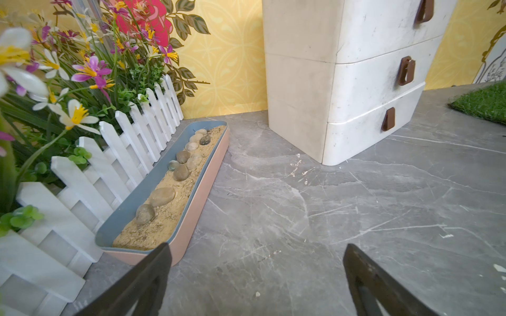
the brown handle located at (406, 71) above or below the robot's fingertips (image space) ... above
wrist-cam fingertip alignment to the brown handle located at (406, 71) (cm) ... 23.5 to the right and 7.1 up
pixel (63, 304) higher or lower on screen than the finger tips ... lower
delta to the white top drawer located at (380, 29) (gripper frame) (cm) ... 15.3 to the right, 11.8 up and 19.3 forward
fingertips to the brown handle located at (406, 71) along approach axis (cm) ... 23.3
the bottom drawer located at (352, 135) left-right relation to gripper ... right
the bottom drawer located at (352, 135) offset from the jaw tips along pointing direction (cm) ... 20.5
